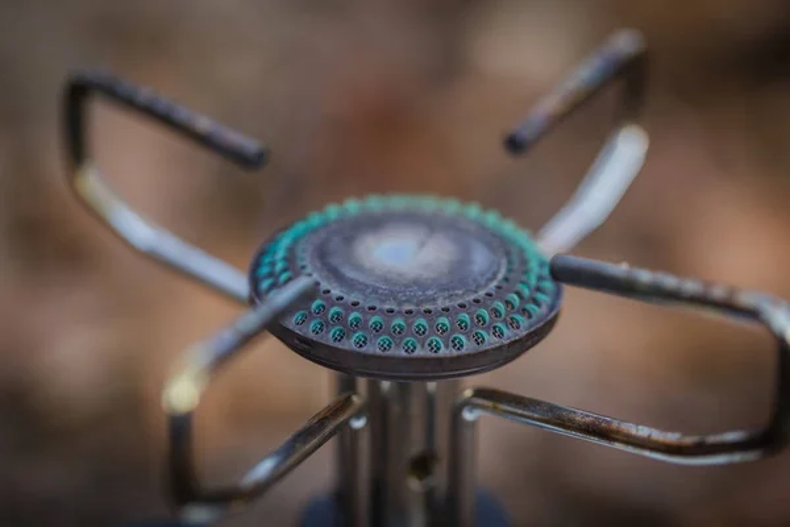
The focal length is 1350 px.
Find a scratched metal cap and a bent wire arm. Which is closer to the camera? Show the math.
Scratched metal cap: at (408, 289), depth ~ 17.8 cm
Bent wire arm: at (127, 214), depth ~ 21.5 cm
Compare the depths: 17.8 < 21.5
Closer: scratched metal cap
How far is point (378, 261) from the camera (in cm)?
18.5
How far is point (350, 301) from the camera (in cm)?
17.4
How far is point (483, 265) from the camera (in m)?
0.184
